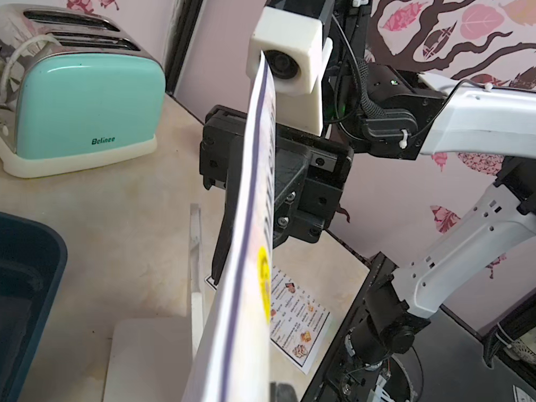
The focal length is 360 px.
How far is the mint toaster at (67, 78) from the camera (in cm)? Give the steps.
Actual size ≈ 25.5 cm
Opposite edges: (52, 174), (78, 11)
Apparent size = √((78 - 52)² + (174 - 11)²) = 165 px
Distance from the camera = focal length · actual size / apparent size = 360 · 25.5 / 165 = 55.6 cm
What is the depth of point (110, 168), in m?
0.66
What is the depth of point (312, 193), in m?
0.25
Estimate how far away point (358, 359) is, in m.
0.57
